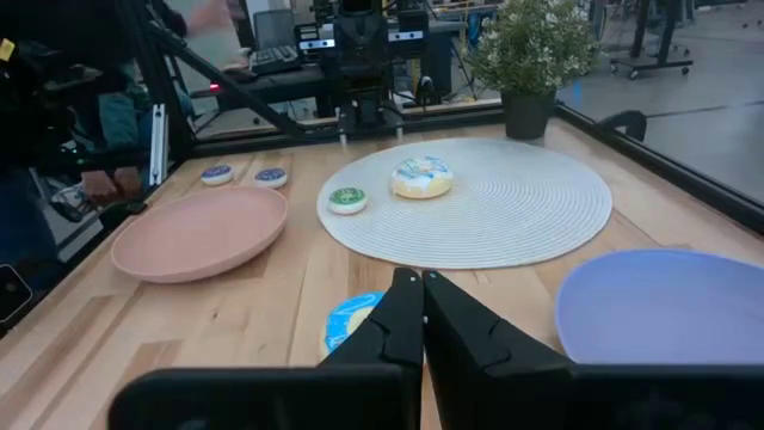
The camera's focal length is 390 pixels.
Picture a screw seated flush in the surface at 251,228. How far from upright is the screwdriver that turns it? 7 degrees
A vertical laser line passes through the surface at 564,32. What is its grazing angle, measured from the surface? 15 degrees
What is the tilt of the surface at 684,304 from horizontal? 2 degrees
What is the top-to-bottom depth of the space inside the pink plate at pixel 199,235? 0.022 m
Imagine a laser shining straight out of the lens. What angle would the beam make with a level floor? 30 degrees
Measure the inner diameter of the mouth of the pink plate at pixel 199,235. 0.188 m
